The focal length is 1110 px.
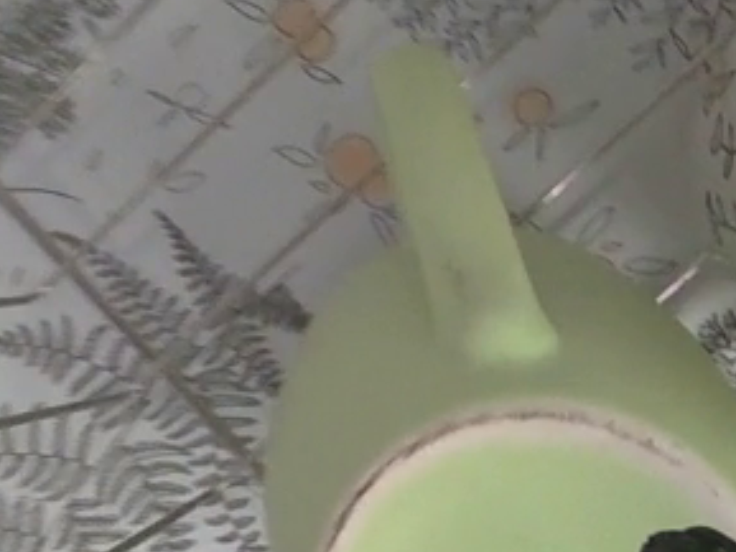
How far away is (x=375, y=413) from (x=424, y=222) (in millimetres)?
30

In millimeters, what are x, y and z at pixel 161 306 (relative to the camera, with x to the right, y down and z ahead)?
(-53, 8, 276)

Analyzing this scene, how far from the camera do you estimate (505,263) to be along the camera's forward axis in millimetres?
162

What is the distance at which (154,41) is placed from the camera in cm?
26.4

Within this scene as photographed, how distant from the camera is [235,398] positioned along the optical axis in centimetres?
27.9

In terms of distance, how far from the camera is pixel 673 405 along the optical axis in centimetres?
15.7

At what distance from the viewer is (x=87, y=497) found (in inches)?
11.24

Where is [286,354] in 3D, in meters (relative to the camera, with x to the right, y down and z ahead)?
(-0.021, 0.019, 0.276)

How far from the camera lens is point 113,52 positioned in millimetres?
265

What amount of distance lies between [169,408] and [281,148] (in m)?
0.072

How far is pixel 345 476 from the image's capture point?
0.155 meters

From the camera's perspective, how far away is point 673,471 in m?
0.146

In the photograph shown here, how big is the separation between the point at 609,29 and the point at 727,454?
0.128 m

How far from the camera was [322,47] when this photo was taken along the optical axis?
26.3 centimetres

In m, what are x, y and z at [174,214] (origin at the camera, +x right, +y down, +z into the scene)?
(-0.049, -0.015, 0.272)
